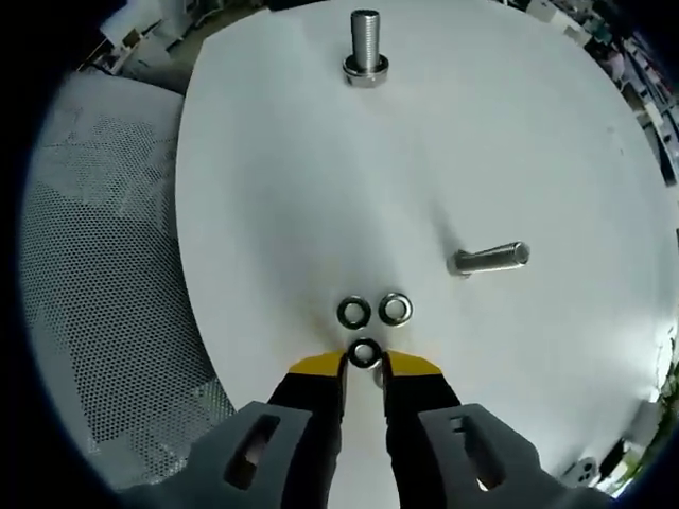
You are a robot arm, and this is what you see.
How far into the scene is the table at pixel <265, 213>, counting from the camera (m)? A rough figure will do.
0.13 m
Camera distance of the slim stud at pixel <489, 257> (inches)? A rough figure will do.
3 in
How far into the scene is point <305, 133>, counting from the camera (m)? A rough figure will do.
0.14 m
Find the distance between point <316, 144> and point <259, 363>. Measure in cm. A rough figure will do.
15 cm
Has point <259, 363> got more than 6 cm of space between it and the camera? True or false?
true
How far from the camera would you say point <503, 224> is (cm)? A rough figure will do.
12 cm
